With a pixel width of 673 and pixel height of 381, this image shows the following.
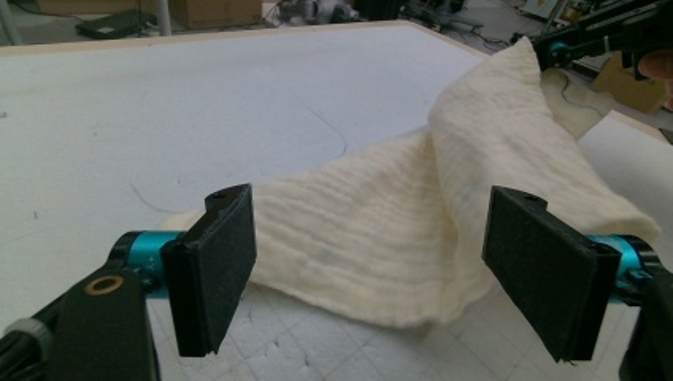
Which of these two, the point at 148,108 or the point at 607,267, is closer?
the point at 607,267

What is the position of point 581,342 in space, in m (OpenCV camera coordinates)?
(0.047, 0.029, 0.065)

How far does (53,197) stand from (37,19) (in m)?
2.402

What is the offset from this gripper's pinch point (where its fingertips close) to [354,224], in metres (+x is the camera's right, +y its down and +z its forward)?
(0.000, 0.013, 0.078)

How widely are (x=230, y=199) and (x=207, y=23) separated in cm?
242.6

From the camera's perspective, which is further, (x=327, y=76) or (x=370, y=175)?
(x=327, y=76)

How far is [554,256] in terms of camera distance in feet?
0.234

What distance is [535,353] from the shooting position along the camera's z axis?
0.153 metres

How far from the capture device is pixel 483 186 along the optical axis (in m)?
0.167

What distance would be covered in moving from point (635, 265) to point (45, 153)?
0.260 meters

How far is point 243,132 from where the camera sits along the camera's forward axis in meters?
0.243

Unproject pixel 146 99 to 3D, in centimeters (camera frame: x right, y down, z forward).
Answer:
(-14.1, -6.7, 25.5)

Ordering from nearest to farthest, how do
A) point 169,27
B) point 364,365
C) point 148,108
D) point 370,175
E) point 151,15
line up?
point 364,365 < point 370,175 < point 148,108 < point 169,27 < point 151,15

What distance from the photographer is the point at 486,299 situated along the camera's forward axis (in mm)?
170

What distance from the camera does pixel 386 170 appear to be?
0.224 meters

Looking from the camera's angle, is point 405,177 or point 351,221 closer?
point 351,221

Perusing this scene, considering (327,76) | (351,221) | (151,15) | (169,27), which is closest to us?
(351,221)

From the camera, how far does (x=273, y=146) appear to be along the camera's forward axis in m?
0.236

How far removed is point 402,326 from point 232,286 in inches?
3.75

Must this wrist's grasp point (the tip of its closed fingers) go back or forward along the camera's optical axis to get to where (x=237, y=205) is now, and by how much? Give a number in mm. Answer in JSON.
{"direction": "back", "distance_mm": 26}

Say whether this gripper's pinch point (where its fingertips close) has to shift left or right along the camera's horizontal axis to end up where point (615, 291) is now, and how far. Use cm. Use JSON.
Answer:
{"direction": "right", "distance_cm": 4.3}

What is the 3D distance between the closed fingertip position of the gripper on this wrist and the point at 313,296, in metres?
0.063

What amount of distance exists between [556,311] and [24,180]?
23.5cm

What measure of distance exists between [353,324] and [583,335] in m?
0.097

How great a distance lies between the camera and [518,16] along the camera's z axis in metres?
4.424

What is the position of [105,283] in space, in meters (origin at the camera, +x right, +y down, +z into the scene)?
(-0.042, 0.017, 0.062)

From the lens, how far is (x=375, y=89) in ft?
1.101
